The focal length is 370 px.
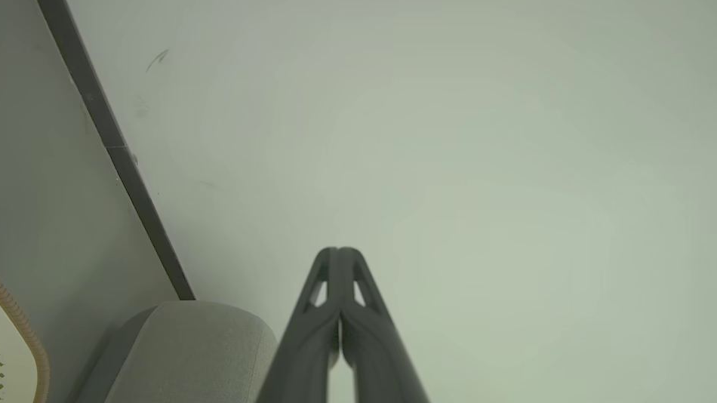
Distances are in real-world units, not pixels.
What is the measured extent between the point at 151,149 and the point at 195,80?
186 millimetres

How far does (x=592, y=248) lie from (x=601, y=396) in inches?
25.12

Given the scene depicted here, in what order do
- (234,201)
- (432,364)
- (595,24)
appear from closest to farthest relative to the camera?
(595,24)
(234,201)
(432,364)

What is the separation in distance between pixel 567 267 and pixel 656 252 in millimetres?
215

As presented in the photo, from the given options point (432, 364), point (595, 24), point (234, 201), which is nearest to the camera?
point (595, 24)

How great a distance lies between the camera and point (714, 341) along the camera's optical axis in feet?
3.437

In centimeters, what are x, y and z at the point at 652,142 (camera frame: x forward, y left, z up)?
(78.1, -61.5, 12.4)

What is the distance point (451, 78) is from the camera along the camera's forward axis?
2.387ft

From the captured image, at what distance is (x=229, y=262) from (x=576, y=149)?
2.746 feet

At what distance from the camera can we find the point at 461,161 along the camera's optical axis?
31.40 inches

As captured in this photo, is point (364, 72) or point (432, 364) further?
point (432, 364)

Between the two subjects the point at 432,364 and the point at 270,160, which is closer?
the point at 270,160

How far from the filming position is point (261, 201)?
0.839 metres

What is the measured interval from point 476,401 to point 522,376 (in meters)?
0.178

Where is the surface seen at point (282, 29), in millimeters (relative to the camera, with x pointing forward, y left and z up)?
(681, 137, 311)

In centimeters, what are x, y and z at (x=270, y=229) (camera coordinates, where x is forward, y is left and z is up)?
(87.1, 21.1, -6.9)

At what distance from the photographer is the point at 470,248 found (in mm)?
895

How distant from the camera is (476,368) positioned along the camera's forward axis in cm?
109.6

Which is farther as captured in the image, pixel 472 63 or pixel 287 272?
pixel 287 272

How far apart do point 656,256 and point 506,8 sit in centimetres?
71.6

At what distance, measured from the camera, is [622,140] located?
2.558ft

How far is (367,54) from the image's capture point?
70.7 cm

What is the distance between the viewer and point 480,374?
1.109 meters
